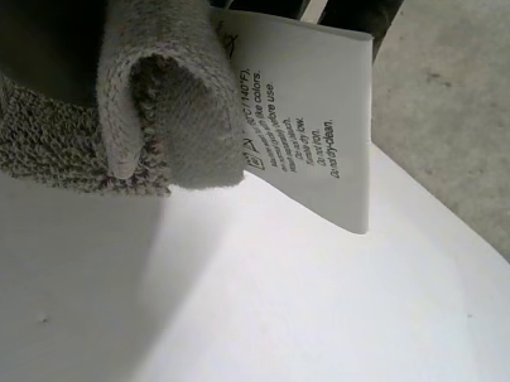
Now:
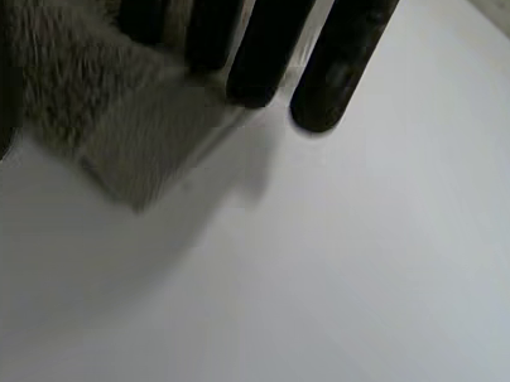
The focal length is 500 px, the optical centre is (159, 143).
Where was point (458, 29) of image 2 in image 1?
[396, 201]
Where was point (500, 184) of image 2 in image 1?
[449, 369]
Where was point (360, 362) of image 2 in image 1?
out of view
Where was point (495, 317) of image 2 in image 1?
out of view
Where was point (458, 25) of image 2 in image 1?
[396, 197]
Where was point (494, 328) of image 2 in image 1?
out of view
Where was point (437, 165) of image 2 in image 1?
[392, 360]
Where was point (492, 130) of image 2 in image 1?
[436, 309]
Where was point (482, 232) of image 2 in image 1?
out of view
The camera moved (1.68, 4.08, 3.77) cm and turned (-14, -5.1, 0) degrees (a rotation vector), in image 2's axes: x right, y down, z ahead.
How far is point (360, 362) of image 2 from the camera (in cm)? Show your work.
Same point in image 1: out of view, so can't triangulate
Depth by eye ≈ 14.9 cm
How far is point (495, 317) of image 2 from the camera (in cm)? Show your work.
Same point in image 1: out of view, so can't triangulate
Depth by eye ≈ 19.1 cm
